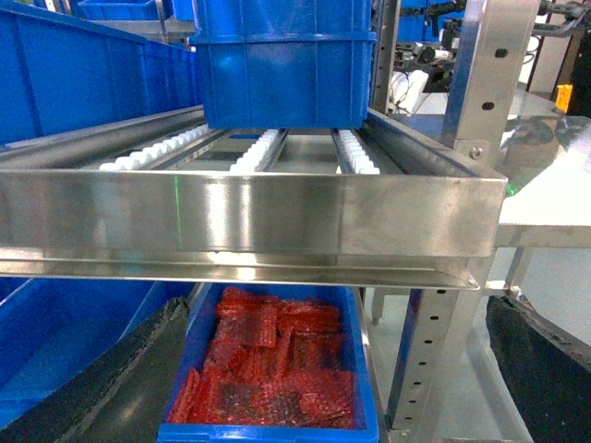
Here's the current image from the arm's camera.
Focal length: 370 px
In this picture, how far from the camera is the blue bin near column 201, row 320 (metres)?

0.813 metres

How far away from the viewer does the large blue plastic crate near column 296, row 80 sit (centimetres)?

71.6 centimetres

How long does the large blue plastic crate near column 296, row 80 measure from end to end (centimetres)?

33.3 centimetres

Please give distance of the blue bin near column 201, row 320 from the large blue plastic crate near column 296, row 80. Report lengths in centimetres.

54.2 centimetres

